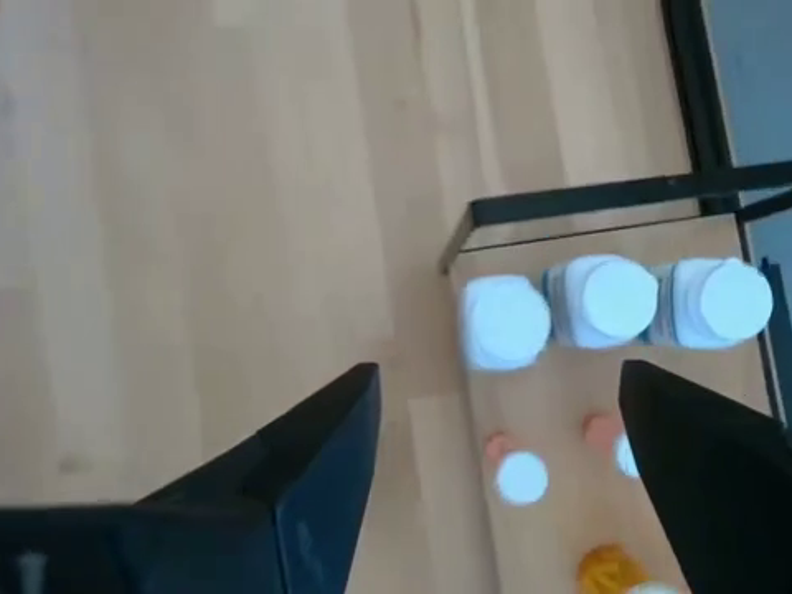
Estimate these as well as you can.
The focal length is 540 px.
Question: Were the photo reflected across its horizontal midline, where would the bottle at pixel column 715, row 294 end up, left or right?
Answer: right

Question: To help a person at the camera spot the bottle at pixel column 715, row 294, should I tell them it's right or left of the white cap at pixel column 522, row 477?
Answer: right

